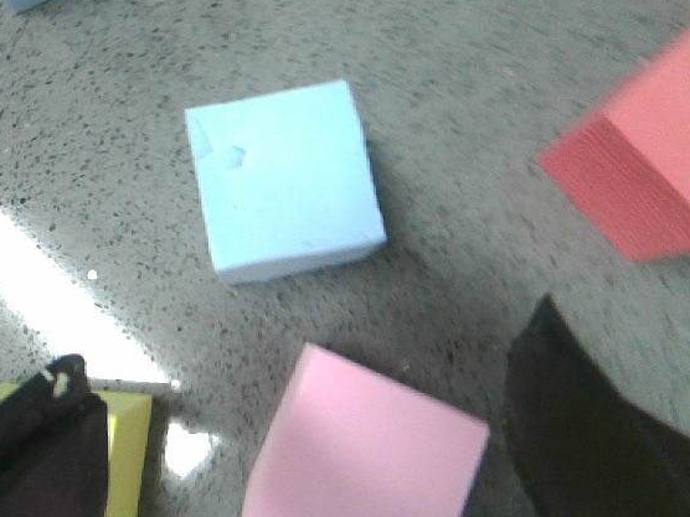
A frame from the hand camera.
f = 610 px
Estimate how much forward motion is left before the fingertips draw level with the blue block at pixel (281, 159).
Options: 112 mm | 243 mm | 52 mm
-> 112 mm
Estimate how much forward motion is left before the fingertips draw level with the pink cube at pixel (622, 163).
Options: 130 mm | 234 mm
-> 130 mm
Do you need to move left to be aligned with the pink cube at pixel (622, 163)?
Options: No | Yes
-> No
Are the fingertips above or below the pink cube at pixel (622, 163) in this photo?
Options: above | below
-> below
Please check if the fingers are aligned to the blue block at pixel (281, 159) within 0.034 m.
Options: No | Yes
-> Yes
